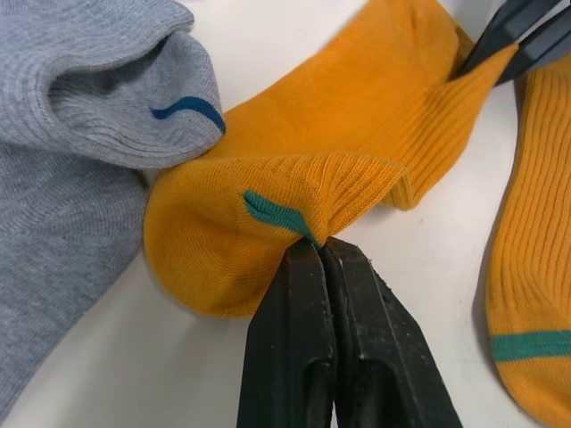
what depth is point (509, 111) at
Use centimeters.
Answer:
17.7 cm.
I want to know how far point (479, 325) is from the camera. Use centimeters.
Answer:
13.3 cm.
farther from camera: point (128, 357) than point (308, 289)? Yes or no?
Answer:
Yes.
Using depth, how far is point (406, 67) from point (158, 212) in centimeters?
Answer:
12.8 cm.
